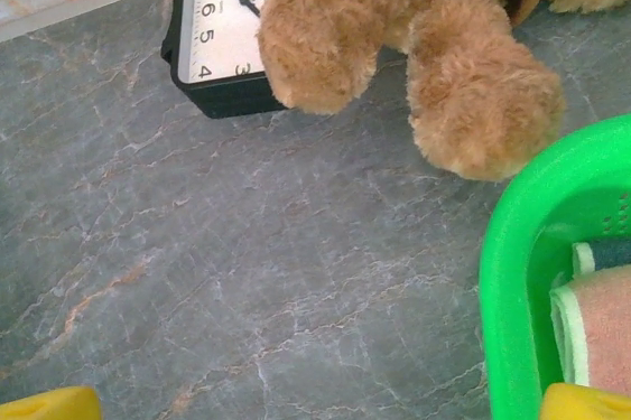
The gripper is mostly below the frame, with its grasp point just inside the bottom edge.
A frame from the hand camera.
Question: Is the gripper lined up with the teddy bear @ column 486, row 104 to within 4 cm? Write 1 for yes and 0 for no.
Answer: 0

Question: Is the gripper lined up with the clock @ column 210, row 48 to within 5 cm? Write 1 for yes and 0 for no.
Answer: 0

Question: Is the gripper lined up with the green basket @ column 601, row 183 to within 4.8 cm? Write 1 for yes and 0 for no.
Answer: 0

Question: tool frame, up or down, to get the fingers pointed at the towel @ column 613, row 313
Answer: down

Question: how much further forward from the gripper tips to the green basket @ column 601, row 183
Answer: 10.2 cm

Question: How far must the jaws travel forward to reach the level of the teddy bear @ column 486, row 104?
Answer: 12.3 cm

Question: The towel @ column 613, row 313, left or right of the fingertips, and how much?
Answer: 13.6 cm right

